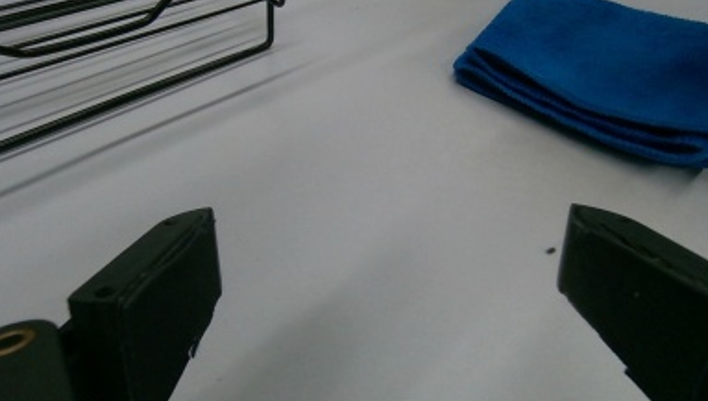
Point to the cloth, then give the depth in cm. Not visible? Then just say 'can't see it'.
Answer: (622, 71), 25.4 centimetres
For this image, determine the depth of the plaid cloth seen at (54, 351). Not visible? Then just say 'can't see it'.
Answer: can't see it
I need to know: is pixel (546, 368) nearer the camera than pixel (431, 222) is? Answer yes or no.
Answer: Yes
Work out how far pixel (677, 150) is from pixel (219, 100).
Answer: 24.7 centimetres
